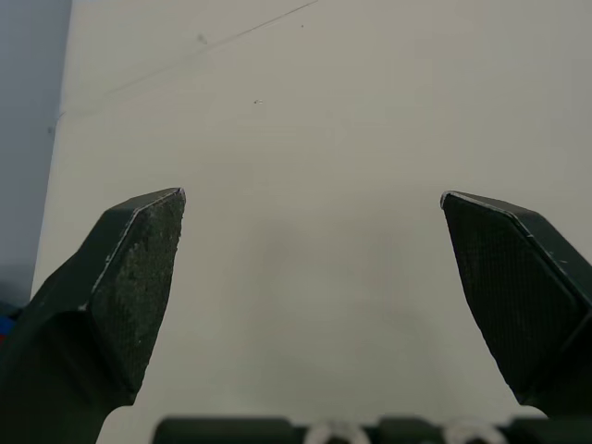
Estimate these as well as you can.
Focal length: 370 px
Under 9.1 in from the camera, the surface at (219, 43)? no
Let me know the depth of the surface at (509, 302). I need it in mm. approx. 70 mm
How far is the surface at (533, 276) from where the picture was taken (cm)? approx. 6.4 cm
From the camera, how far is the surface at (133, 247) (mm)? approx. 67 mm
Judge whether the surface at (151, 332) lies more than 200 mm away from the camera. no
